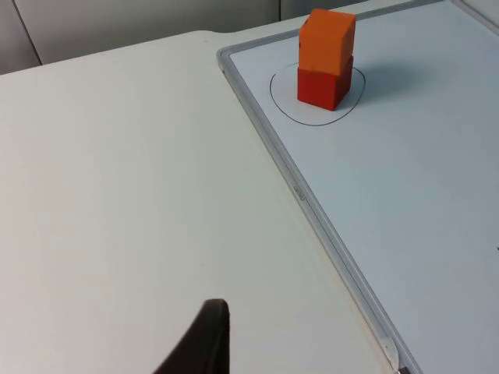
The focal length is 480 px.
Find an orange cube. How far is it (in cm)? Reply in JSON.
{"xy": [328, 31], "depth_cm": 51.9}
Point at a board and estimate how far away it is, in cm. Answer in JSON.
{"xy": [394, 181], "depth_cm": 50.4}
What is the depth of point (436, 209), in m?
0.477
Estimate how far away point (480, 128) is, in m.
0.548
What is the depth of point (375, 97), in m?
0.597
